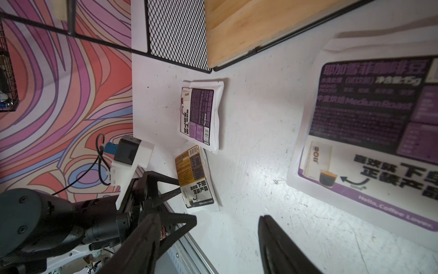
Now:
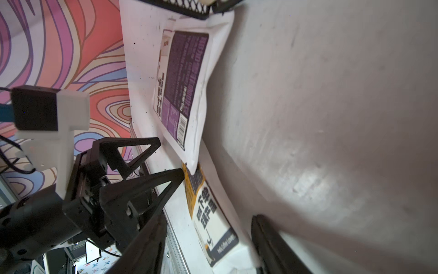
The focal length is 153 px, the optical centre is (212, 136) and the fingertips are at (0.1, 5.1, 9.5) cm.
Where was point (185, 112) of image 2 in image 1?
[207, 125]
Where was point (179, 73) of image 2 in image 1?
[199, 107]
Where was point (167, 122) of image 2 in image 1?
[195, 134]
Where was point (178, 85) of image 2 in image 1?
[200, 113]
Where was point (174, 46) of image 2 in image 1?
[194, 95]
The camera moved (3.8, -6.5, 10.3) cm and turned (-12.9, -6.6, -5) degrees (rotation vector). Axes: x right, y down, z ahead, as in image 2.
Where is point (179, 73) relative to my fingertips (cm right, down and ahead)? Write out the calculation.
Same point in image 1: (199, 107)
Lens distortion: small
Without the rotation = (199, 107) rotated by (12.9, 6.6, 5) degrees = (221, 69)
Shift in x = 221 − 179 = 42 px
Pixels from centre = 221 − 212 = 9 px
Depth = (focal length × move right − pixels from centre × move ahead) ÷ shift = (153 × 3.8 − 9 × 10.3) ÷ 42 = (581.4 − 92.7) ÷ 42 = 488.7 ÷ 42 = 11.6 cm
Right of the camera ≈ -2.5 cm
Down from the camera ≈ -4.5 cm
Offset = (right, down, depth) − fingertips = (-2.5, -4.5, 11.6) − (0.1, 5.1, 9.5) = (-2.6, -9.6, 2.1) cm
Between the fingers? no
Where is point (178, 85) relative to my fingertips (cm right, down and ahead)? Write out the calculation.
Same point in image 1: (200, 113)
Lens distortion: small
Without the rotation = (200, 113) rotated by (12.9, 6.6, 5) degrees = (221, 76)
Shift in x = 221 − 178 = 43 px
Pixels from centre = 221 − 212 = 9 px
Depth = (focal length × move right − pixels from centre × move ahead) ÷ shift = (153 × 3.8 − 9 × 10.3) ÷ 43 = (581.4 − 92.7) ÷ 43 = 488.7 ÷ 43 = 11.4 cm
Right of the camera ≈ -2.5 cm
Down from the camera ≈ -3.5 cm
Offset = (right, down, depth) − fingertips = (-2.5, -3.5, 11.4) − (0.1, 5.1, 9.5) = (-2.6, -8.6, 1.9) cm
Between the fingers? no
